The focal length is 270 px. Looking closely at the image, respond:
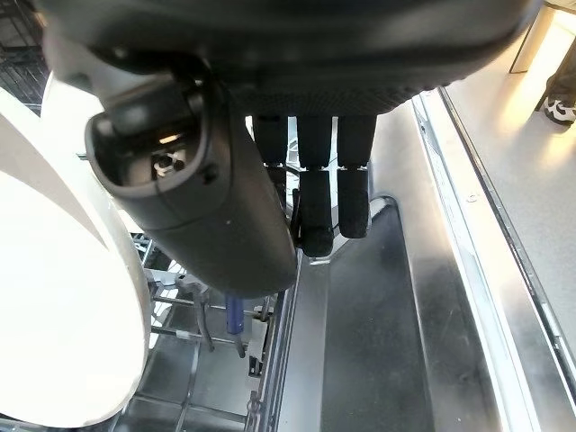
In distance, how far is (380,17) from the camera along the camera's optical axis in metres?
0.040

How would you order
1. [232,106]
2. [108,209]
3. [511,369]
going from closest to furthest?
[232,106] → [108,209] → [511,369]

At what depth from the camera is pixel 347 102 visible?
2.64 inches

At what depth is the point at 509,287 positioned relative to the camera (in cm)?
16.1

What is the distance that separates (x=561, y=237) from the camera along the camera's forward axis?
0.946 m

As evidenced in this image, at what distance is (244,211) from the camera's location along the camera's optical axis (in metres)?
0.061

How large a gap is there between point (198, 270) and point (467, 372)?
163 millimetres

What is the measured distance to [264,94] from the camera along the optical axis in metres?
0.059

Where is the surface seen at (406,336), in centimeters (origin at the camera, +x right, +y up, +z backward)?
(8.0, -7.4, -18.2)

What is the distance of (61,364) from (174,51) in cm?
21.1

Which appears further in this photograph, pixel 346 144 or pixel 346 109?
pixel 346 144

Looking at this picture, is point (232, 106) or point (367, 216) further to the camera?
point (367, 216)

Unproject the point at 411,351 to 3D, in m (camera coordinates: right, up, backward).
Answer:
(0.081, -0.082, -0.176)

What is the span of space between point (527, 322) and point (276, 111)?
17.8 cm

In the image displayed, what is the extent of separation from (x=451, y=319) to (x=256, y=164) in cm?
16.9

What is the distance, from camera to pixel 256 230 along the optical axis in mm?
67

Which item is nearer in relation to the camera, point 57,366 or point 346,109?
point 346,109

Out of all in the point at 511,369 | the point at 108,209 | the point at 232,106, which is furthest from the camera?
the point at 511,369

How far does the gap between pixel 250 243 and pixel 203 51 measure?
41mm

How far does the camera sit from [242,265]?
7.4cm

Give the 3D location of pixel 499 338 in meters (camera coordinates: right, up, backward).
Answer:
(0.116, -0.062, -0.149)

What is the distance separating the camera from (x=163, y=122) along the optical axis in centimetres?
4.9
